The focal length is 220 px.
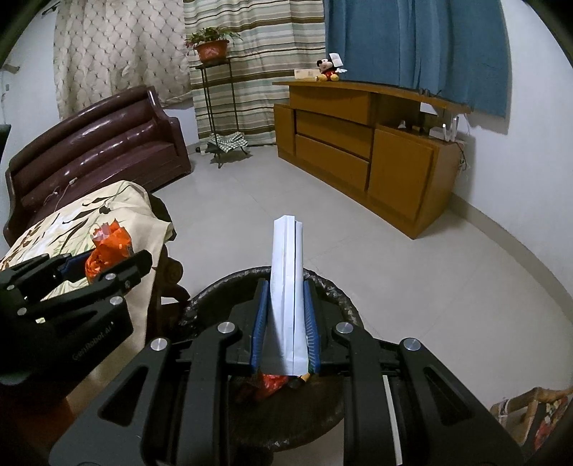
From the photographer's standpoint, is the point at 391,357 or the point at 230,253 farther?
the point at 230,253

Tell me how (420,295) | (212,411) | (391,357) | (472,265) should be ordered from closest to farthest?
(212,411), (391,357), (420,295), (472,265)

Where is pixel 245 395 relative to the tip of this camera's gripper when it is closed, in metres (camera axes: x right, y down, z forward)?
(-0.053, 0.170, 0.092)

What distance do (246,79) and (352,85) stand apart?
4.367 ft

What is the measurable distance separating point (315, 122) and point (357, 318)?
129.6 centimetres

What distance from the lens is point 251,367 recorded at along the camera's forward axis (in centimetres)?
6.2

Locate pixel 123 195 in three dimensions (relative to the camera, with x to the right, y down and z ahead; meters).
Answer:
(-0.355, -0.078, 0.380)

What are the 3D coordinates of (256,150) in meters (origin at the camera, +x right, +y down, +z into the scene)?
(-0.299, -0.809, 2.089)

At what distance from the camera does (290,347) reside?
0.09m

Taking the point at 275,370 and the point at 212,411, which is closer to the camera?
the point at 212,411

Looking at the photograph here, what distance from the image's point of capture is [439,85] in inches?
32.06

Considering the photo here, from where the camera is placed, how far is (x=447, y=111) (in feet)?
3.05

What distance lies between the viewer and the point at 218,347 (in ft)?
0.22

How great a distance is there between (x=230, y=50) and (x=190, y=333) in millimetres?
2222

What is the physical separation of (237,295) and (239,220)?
3.117 feet

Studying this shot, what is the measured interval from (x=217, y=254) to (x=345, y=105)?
0.98 meters

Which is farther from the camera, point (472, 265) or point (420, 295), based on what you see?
point (472, 265)

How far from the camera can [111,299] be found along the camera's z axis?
75 millimetres

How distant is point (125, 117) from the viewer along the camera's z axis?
1.50 metres

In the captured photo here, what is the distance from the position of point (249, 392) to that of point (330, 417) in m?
0.12

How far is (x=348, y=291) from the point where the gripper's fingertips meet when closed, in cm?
76.1

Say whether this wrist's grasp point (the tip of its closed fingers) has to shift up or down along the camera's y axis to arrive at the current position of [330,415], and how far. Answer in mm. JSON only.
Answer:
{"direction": "down", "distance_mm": 138}

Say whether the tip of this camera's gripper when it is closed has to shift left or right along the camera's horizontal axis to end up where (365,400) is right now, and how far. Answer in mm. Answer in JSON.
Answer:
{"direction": "right", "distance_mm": 20}

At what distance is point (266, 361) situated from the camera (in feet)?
0.28

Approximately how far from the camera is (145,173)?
147.4 centimetres

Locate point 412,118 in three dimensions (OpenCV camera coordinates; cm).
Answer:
(70.6, -63.8, 97.6)

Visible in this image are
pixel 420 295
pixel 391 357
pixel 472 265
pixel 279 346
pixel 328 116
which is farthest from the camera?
pixel 328 116
